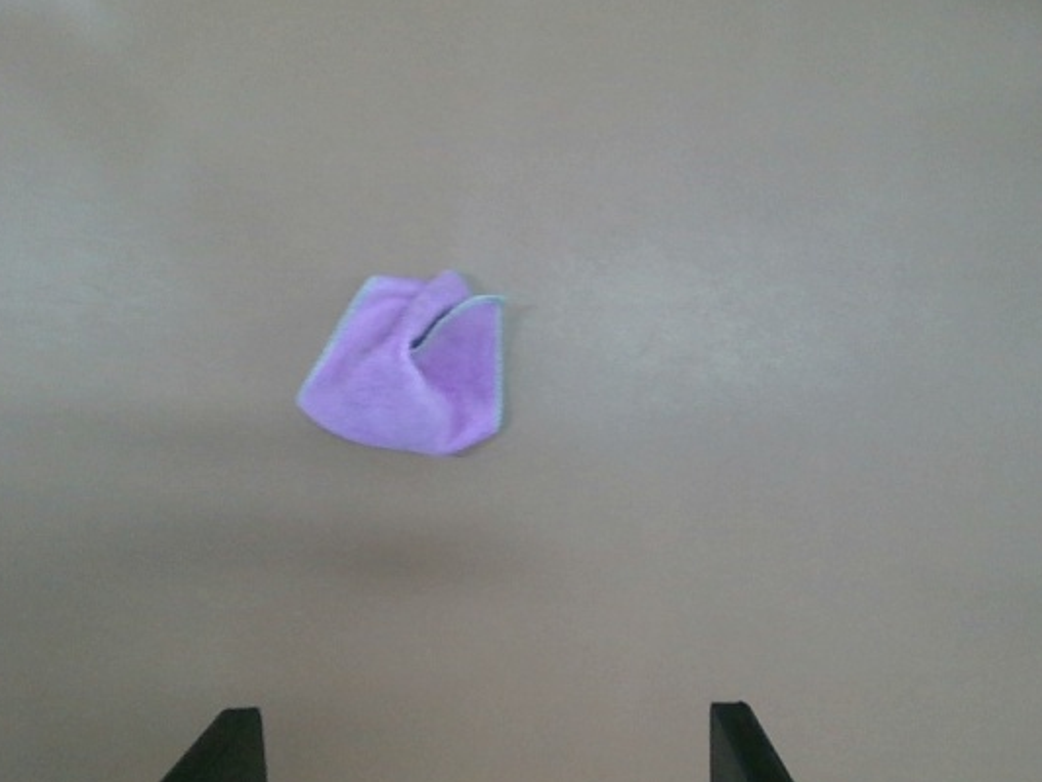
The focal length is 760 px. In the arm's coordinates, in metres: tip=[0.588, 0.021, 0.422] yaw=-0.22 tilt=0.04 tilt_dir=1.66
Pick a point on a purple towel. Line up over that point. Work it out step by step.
Purple towel: pixel (407, 374)
Where the gripper would land: (527, 469)
Gap right in the picture ≈ -0.080 m
Gap up in the picture ≈ 0.075 m
Picture right, in the arm's axes = (cos(yaw), sin(yaw)) = (cos(-0.22), sin(-0.22)) = (0.976, -0.218)
Picture up, in the arm's axes = (-sin(yaw), cos(yaw)) = (0.218, 0.976)
Move = gap right × picture right + gap up × picture up = -0.080 × (0.976, -0.218) + 0.075 × (0.218, 0.976) = (-0.062, 0.091) m
New position = tip + move = (0.588, 0.021) + (-0.062, 0.091) = (0.526, 0.112) m
Distance to move = √((-0.062)² + 0.091²) = 0.110 m
Already lined up (within 0.02 m)? 0.110 ≥ 0.02, so no
